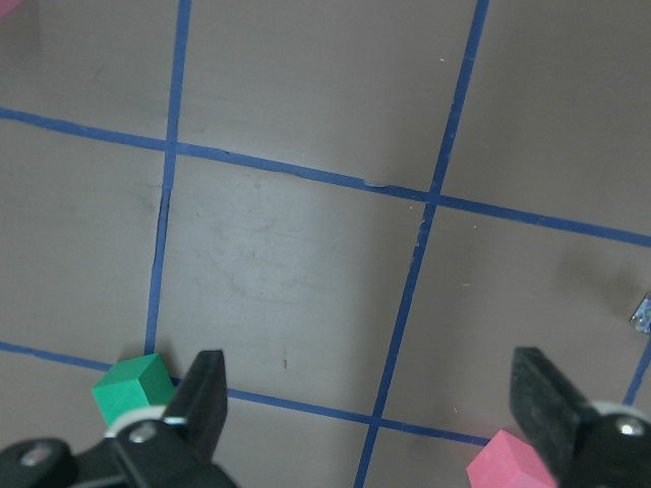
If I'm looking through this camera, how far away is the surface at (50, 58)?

41.1 cm

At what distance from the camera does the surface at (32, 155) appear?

43.4 cm

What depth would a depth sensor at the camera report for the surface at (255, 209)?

43.8 cm

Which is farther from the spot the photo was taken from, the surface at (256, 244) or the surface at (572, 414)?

the surface at (256, 244)

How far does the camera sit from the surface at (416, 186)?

42.5 cm

